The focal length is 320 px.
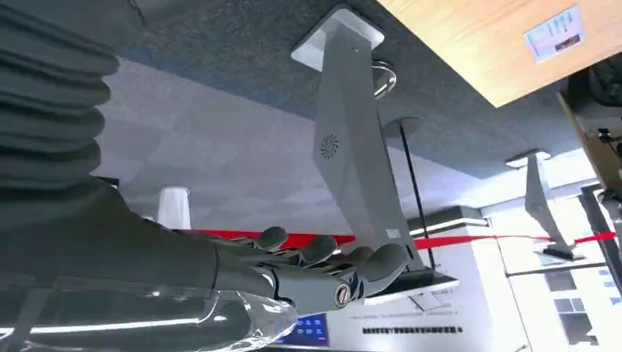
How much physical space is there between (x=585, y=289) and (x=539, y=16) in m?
5.596

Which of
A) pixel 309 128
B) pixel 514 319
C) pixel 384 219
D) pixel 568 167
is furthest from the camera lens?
pixel 514 319

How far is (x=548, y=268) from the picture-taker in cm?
466.5

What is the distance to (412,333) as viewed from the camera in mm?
4794

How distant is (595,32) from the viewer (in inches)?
15.42

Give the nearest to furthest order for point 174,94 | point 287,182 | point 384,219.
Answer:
point 384,219
point 174,94
point 287,182

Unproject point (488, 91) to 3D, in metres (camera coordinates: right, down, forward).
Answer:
(0.272, -0.134, 0.486)

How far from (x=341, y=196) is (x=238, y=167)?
1.490 m

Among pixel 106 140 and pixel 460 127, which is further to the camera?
pixel 460 127

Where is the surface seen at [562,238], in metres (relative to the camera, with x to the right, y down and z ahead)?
(2.183, 0.527, 2.738)

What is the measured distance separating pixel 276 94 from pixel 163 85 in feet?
1.771

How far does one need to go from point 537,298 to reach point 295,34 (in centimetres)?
544.7

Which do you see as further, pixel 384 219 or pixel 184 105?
pixel 184 105

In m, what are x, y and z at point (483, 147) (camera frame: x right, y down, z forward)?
(1.481, -0.270, 2.720)

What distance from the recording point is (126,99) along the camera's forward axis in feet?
4.941

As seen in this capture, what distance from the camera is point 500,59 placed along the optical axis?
1.366 feet

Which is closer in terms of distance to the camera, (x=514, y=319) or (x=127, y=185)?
(x=127, y=185)

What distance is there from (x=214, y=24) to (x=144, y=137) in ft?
3.136

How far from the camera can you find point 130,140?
1842 millimetres

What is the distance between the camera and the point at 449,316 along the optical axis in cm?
455.2

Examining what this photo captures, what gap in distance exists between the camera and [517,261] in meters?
4.895

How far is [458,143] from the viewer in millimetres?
2579

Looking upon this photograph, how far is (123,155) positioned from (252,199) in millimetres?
1368
